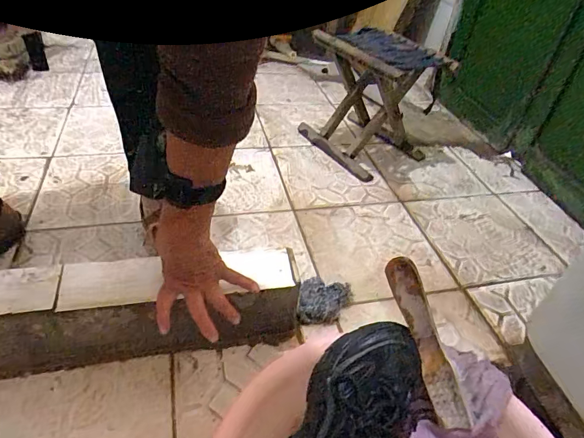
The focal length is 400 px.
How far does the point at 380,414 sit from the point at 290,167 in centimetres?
65.2

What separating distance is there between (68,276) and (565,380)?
604mm

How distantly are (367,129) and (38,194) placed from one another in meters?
0.740

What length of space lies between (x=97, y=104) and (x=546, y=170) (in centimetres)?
117.3

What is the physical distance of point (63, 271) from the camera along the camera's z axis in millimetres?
511

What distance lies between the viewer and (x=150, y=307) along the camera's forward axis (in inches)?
19.59

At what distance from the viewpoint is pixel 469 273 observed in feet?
2.470

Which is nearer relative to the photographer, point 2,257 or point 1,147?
point 2,257

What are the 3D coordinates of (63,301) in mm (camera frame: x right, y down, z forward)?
(-278, 101, 486)

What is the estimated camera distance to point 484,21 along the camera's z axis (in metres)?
1.182

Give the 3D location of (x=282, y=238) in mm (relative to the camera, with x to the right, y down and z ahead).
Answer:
(-19, 38, 774)

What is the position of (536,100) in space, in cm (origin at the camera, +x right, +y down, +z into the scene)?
(62.4, -30.3, 101.8)

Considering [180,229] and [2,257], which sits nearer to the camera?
[180,229]

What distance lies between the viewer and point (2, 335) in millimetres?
476

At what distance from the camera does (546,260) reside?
30.92 inches

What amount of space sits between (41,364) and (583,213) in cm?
99.7

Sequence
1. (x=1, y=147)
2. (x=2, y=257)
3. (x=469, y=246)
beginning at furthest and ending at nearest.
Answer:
1. (x=1, y=147)
2. (x=469, y=246)
3. (x=2, y=257)

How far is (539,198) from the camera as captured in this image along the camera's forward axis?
0.979 meters

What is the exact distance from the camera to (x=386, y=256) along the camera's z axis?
2.510ft

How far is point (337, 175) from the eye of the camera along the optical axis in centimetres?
95.6

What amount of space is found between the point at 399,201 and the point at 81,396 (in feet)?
2.318

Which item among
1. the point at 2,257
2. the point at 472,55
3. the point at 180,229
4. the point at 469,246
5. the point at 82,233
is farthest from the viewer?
the point at 472,55

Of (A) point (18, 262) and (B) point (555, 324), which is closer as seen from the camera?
(B) point (555, 324)
